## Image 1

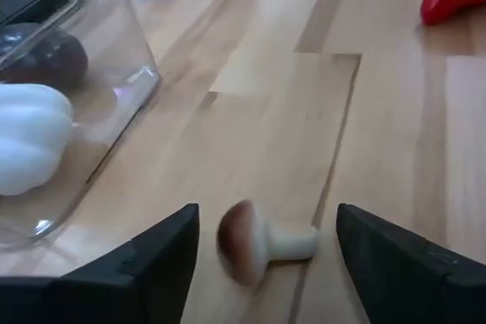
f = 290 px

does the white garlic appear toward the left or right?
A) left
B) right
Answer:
A)
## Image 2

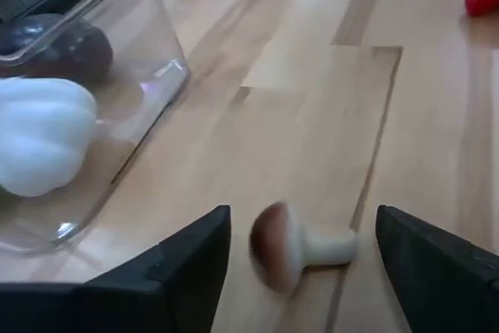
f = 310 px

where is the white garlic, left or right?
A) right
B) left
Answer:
B)
